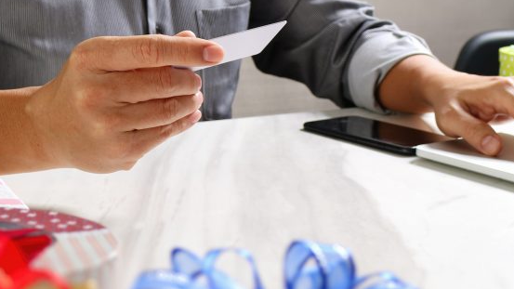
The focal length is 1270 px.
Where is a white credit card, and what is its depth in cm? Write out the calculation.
Location: (245, 43)
Opposite edges: (191, 69), (287, 21)
Apparent size = √((287 - 191)² + (69 - 21)²) = 107 px
Actual size ≈ 7.6 cm
Distance from the camera = focal length × actual size / apparent size = 1270 × 7.6 / 107 = 90.2 cm
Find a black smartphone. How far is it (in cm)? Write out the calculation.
Location: (374, 134)
Opposite edges: (303, 124), (451, 138)
Apparent size = √((451 - 303)² + (138 - 124)²) = 149 px
Actual size ≈ 13.0 cm
Distance from the camera = focal length × actual size / apparent size = 1270 × 13.0 / 149 = 110.8 cm
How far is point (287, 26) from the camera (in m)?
1.488
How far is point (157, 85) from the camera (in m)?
0.920
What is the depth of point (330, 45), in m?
1.420
